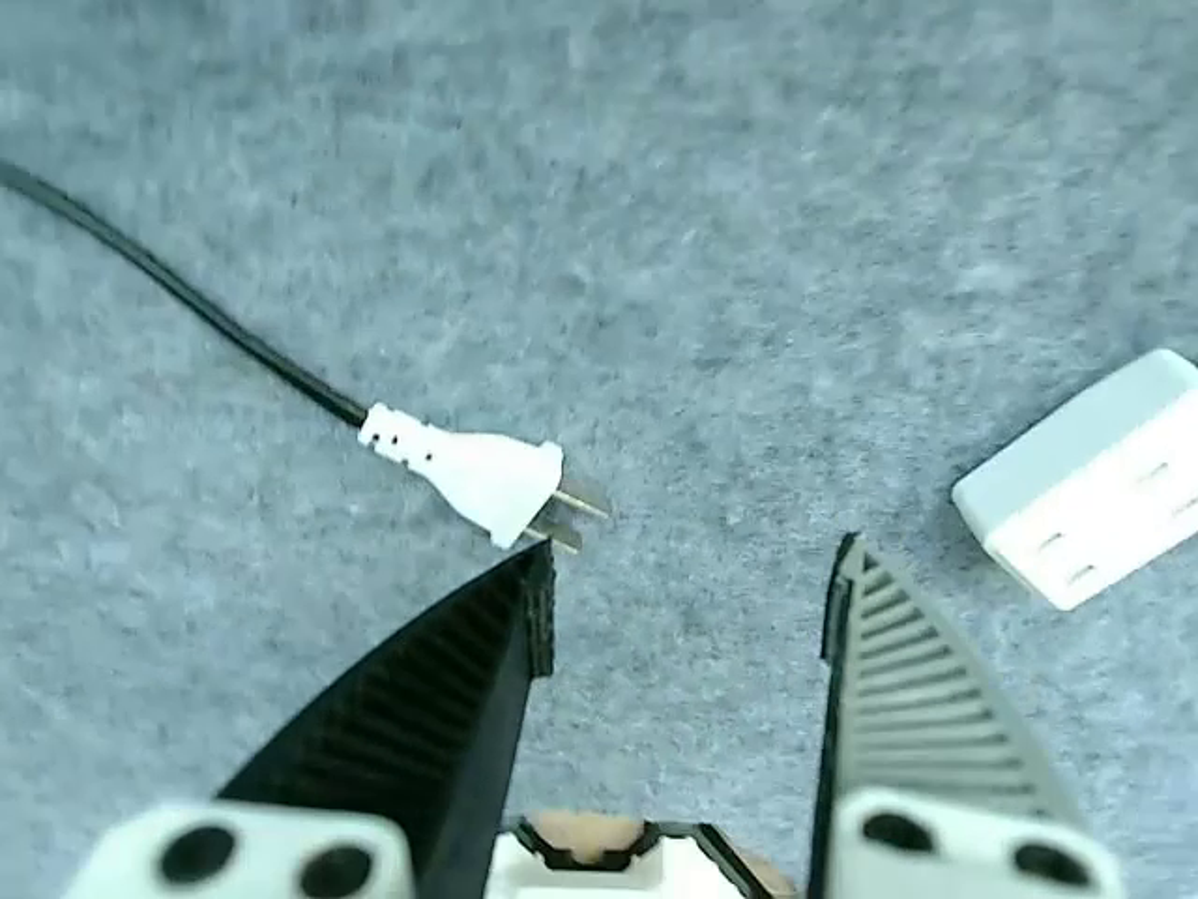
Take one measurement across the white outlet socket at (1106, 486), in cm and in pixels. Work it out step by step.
True size ≈ 3.4 cm
Edge pixels: (1058, 407), (1151, 559)
Apparent size = sqrt((1151 - 1058)^2 + (559 - 407)^2) = 178 px
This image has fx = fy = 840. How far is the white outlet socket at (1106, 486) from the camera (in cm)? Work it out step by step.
Depth = focal length * true size / apparent size = 840 * 3.4 / 178 = 16.0 cm
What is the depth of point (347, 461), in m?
0.180
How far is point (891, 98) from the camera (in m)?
0.138
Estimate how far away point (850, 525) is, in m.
0.188
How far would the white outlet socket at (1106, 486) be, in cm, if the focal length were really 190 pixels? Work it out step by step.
Depth = focal length * true size / apparent size = 190 * 3.4 / 178 = 3.6 cm
